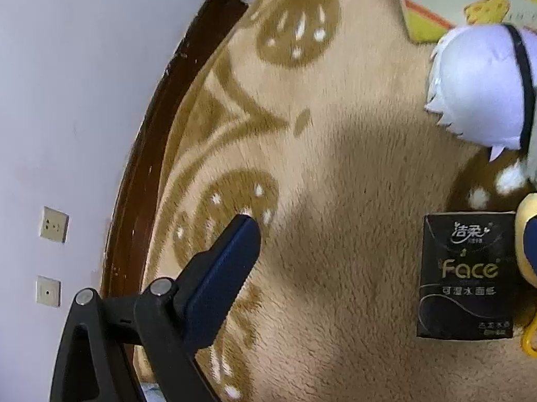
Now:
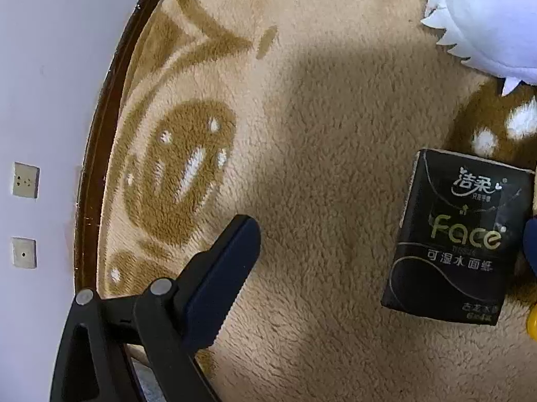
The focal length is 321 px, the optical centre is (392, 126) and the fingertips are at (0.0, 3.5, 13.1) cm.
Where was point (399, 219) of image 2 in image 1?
[413, 262]
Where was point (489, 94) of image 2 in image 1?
[481, 159]
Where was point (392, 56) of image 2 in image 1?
[403, 134]
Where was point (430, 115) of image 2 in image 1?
[435, 180]
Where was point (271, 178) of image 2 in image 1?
[310, 232]
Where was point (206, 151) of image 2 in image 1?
[253, 211]
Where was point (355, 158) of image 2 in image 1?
[377, 215]
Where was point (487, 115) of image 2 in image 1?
[479, 176]
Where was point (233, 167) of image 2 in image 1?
[278, 223]
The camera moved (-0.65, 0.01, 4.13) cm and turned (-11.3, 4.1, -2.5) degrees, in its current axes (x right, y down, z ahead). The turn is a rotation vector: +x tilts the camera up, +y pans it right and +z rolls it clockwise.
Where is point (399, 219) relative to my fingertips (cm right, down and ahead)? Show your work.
Match in image 1: (413, 262)
Lens distortion: too large to triangulate
Depth by eye ≈ 13.4 cm
Right of the camera = (x − centre x) × depth ÷ focal length = (399 − 392) × 13.4 ÷ 321 = 0.3 cm
Down from the camera = (y − centre y) × depth ÷ focal length = (219 − 126) × 13.4 ÷ 321 = 3.9 cm
Offset = (right, down, depth) − fingertips = (0.3, 3.9, 13.4) − (0.0, 3.5, 13.1) = (0.3, 0.4, 0.3) cm
Is that point where the fingertips would close? yes
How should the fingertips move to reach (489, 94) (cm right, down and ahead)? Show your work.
Match in image 1: (481, 159)
Lens distortion: small
With the camera's turn undone = (481, 159) rotated by (11.3, -4.1, 2.5) degrees = (456, 99)
Shift in x = 456 − 489 = -33 px
Pixels from centre = 456 − 392 = 64 px
Depth = (focal length × move right − pixels from centre × move ahead) ÷ shift = (321 × (-0.65) − 64 × 4.13) ÷ (-33) = (-208.65 − 264.32) ÷ (-33) = -472.97 ÷ (-33) = 14.3 cm
Right of the camera ≈ 4.5 cm
Down from the camera ≈ -1.5 cm
Offset = (right, down, depth) − fingertips = (4.5, -1.5, 14.3) − (0.0, 3.5, 13.1) = (4.5, -5.0, 1.2) cm
Is that point where the fingertips would close? no
